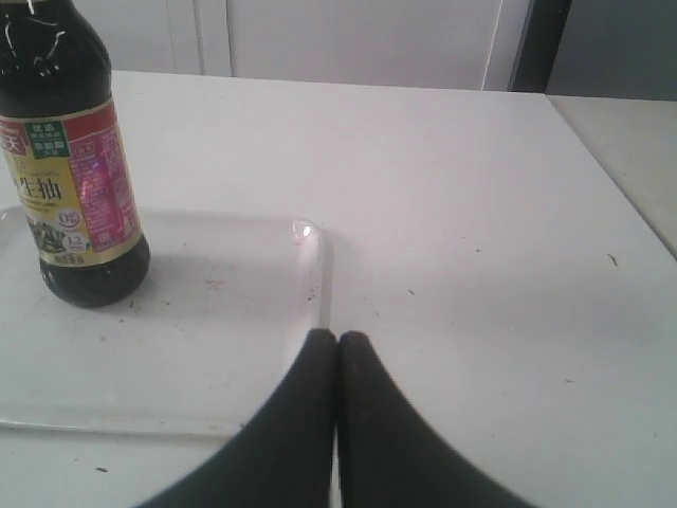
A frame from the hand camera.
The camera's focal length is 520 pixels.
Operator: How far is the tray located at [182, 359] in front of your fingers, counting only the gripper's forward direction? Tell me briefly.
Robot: Looks like 0.170 m.
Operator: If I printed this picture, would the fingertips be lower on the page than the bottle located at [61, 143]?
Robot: Yes.
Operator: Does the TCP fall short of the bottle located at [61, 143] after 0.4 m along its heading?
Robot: No.
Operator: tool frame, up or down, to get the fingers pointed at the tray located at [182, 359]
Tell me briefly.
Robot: You'd move down.
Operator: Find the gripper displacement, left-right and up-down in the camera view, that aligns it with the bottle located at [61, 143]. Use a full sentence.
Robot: The move is 0.145 m to the left and 0.017 m up.
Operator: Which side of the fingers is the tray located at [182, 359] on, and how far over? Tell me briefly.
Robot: Just about 0.091 m to the left.
